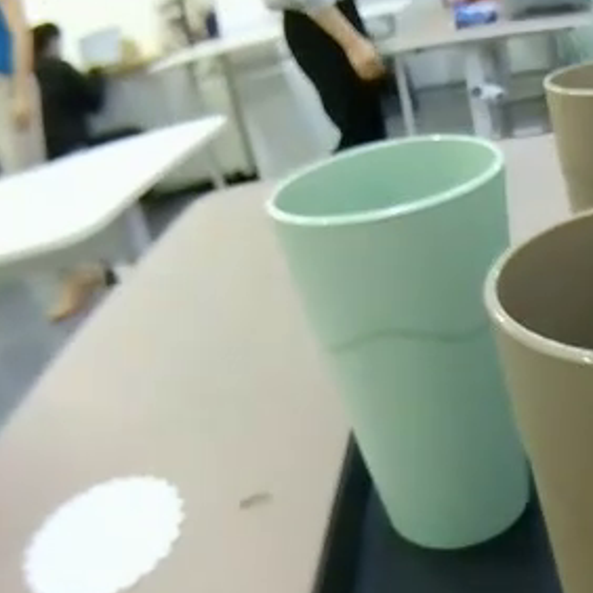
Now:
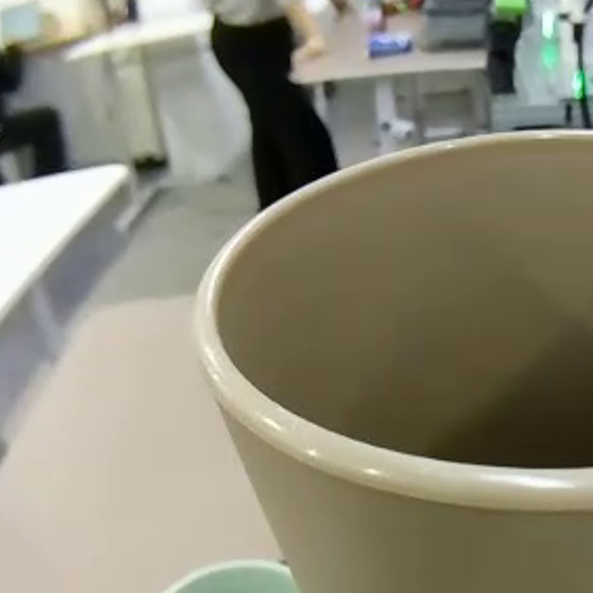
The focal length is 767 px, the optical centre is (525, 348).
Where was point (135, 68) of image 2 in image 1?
[219, 79]
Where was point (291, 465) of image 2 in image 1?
on the gripper
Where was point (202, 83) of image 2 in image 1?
[287, 90]
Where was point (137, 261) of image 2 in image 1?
hidden
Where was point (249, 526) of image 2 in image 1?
hidden
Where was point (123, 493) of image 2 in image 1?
[236, 300]
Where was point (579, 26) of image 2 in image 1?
out of view
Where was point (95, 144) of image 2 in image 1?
hidden
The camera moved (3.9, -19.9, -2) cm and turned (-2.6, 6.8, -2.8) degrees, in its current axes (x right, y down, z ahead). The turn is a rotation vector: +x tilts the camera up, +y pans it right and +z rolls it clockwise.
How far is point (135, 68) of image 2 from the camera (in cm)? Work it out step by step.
In image 1: (219, 79)
Lens distortion: too large to triangulate
Depth by eye ~ 327.5 cm
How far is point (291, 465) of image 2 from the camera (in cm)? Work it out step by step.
In image 1: it moves with the camera, so can't triangulate
Depth by eye ~ 5.8 cm
